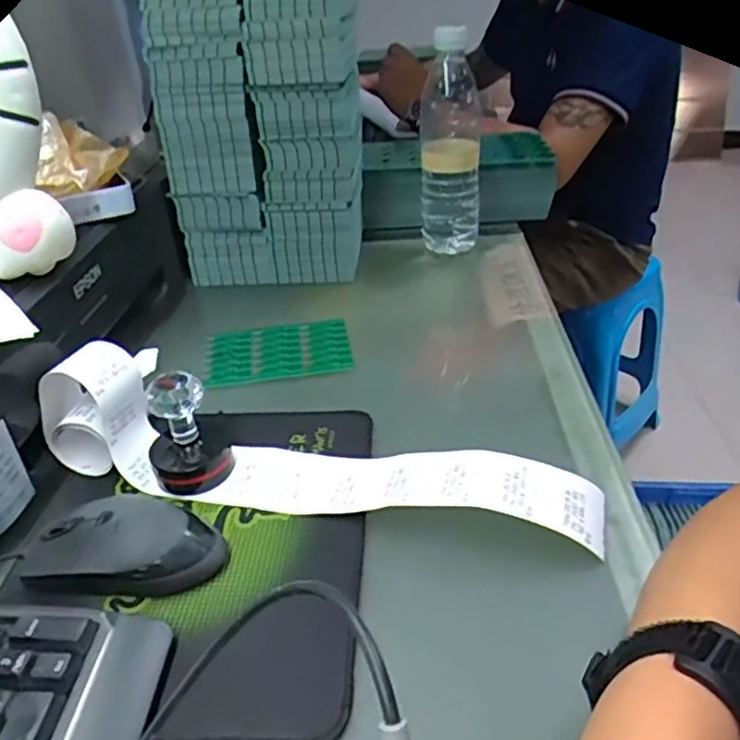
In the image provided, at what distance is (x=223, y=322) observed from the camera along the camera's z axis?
0.728 metres

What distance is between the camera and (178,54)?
1.939 feet

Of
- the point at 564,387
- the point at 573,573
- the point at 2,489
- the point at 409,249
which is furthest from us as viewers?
the point at 409,249

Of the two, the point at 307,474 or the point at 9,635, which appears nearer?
the point at 9,635

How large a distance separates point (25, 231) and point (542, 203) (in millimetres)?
559

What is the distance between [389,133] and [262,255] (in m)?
0.564

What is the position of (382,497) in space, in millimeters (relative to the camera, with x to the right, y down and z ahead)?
(8, 78, 404)

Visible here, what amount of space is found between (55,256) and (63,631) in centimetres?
24.7

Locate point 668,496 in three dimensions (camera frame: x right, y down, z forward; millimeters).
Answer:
(529, 224, 1162)

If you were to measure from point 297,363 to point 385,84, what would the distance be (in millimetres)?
755

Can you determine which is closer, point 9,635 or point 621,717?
point 621,717

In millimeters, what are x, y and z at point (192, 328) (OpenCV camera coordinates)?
(-197, -46, 728)

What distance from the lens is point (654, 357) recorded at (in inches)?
58.46

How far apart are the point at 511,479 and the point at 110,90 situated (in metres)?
1.569

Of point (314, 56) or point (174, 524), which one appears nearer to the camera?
point (174, 524)

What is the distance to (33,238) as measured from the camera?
16.63 inches

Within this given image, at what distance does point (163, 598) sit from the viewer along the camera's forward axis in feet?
1.204

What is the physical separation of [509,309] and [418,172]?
0.210 meters

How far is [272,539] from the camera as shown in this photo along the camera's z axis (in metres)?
0.398

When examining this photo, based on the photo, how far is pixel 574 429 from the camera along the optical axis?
1.528ft

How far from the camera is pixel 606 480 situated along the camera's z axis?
1.390 ft

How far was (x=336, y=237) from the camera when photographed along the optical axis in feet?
2.213

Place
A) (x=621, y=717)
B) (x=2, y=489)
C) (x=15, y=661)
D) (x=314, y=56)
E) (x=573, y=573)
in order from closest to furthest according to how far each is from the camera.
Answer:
(x=621, y=717) → (x=15, y=661) → (x=573, y=573) → (x=2, y=489) → (x=314, y=56)
